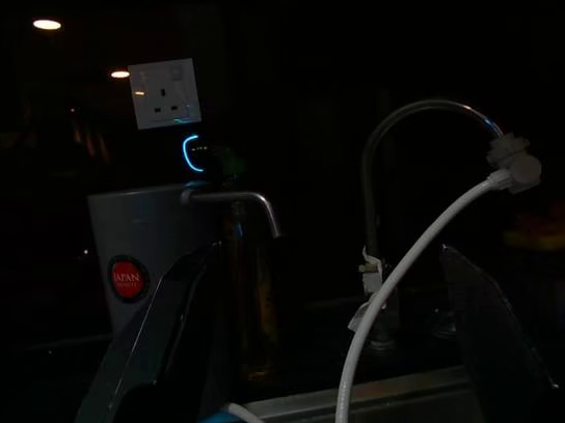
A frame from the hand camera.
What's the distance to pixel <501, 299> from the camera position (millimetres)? 76 millimetres.
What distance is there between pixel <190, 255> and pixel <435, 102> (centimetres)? 41.3 centimetres.
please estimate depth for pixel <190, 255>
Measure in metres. 0.097 metres.
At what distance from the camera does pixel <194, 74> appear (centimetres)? 51.3 centimetres.
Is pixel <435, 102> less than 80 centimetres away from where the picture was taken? Yes.
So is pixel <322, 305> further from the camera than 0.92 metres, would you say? No.
